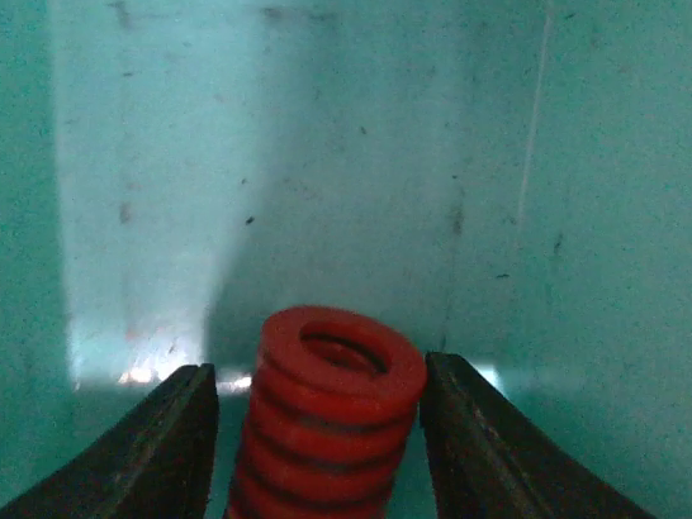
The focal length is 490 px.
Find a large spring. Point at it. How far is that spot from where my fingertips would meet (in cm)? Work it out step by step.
Where the fingertips would meet: at (311, 382), depth: about 9.6 cm
Large spring: at (340, 379), depth: about 7.8 cm
Forward = object depth - fingertip depth = 7.8 - 9.6 = -1.8 cm
Right of the fingertips: about 0.4 cm
Down from the fingertips: about -0.7 cm
Total distance = sqrt(forward^2 + right^2 + down^2) = sqrt((-1.8)^2 + 0.4^2 + (-0.7)^2) = 2.0 cm
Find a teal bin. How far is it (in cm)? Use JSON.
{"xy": [188, 125], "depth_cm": 9.4}
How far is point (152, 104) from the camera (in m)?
0.093
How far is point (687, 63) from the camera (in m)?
0.066
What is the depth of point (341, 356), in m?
0.093
